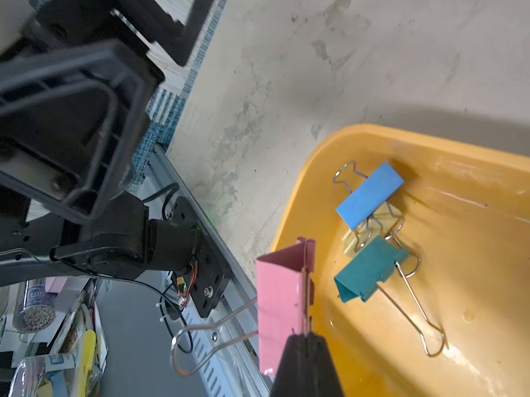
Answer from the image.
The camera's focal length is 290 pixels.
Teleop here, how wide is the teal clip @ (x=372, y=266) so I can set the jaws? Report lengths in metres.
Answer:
It's about 0.023 metres across.
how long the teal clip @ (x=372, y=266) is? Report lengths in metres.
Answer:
It measures roughly 0.051 metres.
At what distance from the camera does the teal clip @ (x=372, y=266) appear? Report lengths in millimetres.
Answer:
About 199 millimetres.
